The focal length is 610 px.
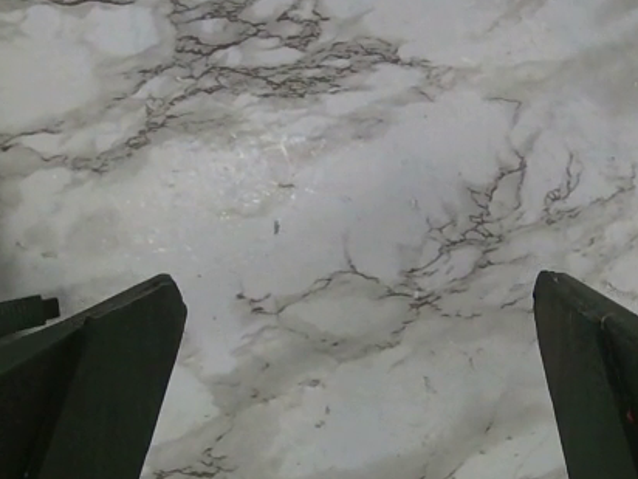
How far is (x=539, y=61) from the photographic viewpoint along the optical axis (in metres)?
0.274

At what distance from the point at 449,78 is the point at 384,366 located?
0.456 feet

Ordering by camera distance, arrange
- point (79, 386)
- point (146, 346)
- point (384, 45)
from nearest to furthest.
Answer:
point (79, 386), point (146, 346), point (384, 45)

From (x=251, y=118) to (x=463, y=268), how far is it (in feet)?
0.397

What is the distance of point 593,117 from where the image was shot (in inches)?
10.85

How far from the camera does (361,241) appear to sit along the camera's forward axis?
0.284 m

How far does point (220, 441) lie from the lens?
29.4 cm

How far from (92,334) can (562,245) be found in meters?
0.233

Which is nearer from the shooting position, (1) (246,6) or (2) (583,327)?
(2) (583,327)

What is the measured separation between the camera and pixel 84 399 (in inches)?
4.16

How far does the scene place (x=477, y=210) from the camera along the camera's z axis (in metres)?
0.281

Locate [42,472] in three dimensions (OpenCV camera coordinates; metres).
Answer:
(-0.040, 0.034, 0.094)

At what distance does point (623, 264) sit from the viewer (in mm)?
282

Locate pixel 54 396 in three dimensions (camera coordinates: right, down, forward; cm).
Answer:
(-3.9, 2.3, 9.7)

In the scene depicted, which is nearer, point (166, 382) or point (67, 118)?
point (166, 382)

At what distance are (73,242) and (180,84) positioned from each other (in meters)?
0.086

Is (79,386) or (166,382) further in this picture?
(166,382)

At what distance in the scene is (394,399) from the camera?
0.291 meters

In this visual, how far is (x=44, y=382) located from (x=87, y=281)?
0.205 meters

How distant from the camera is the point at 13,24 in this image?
0.279 meters

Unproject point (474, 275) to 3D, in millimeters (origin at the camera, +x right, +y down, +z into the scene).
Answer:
(74, 17, 284)

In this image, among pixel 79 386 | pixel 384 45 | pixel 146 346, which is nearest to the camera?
pixel 79 386

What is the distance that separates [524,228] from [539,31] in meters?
0.093
